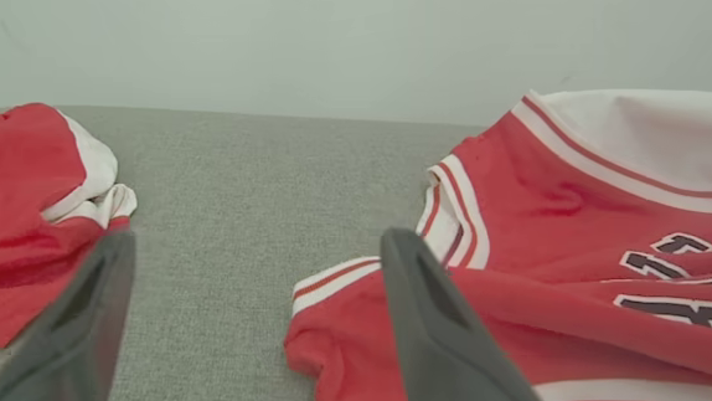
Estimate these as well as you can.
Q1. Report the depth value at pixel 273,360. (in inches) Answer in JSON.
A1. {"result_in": 9.7}

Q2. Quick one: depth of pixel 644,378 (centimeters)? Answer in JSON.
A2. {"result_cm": 23.7}

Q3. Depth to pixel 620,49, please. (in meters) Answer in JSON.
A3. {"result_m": 0.677}

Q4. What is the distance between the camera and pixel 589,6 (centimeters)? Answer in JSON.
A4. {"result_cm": 65.4}

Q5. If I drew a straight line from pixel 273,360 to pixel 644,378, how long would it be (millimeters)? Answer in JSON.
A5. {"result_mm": 140}

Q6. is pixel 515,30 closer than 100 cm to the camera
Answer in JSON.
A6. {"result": true}

